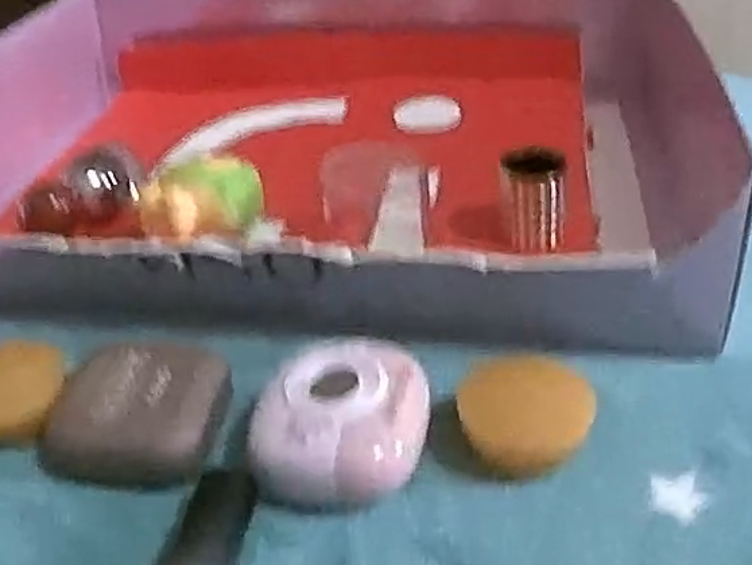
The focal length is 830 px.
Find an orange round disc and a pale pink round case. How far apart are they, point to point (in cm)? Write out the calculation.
Orange round disc: pixel (8, 387), depth ≈ 24.4 cm
Pale pink round case: pixel (340, 441), depth ≈ 19.9 cm
Gap in the image plane ≈ 9.7 cm
Depth gap = 24.4 − 19.9 = 4.5 cm
Total distance = √(gap in the image plane² + depth gap²) = √(9.7² + 4.5²) = 10.7 cm
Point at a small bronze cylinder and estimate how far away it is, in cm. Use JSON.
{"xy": [537, 201], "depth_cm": 27.0}
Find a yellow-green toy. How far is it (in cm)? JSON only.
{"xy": [201, 196], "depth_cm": 28.5}
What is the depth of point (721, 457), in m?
0.202
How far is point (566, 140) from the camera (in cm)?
34.3
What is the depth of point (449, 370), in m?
0.246
